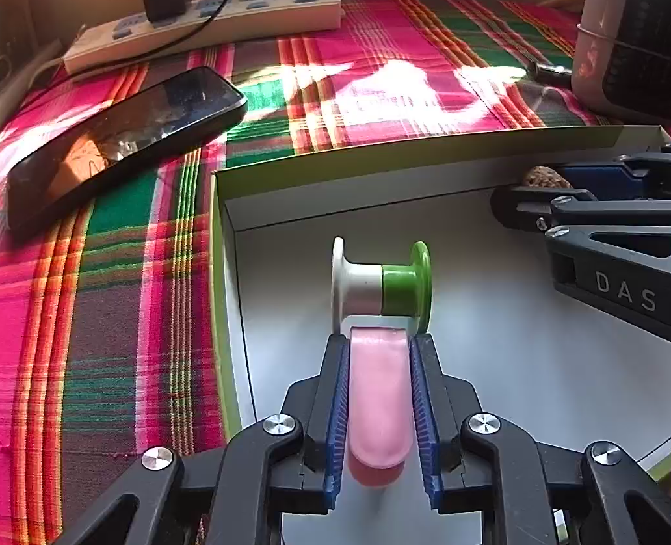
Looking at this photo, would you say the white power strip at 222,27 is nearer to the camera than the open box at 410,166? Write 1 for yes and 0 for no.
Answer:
0
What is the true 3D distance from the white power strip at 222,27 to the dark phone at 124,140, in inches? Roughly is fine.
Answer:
6
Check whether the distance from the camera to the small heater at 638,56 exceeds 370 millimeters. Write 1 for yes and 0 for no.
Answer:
0
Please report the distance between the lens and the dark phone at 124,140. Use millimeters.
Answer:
196
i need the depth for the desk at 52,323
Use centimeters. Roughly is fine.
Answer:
15
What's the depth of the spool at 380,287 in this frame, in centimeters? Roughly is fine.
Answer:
12
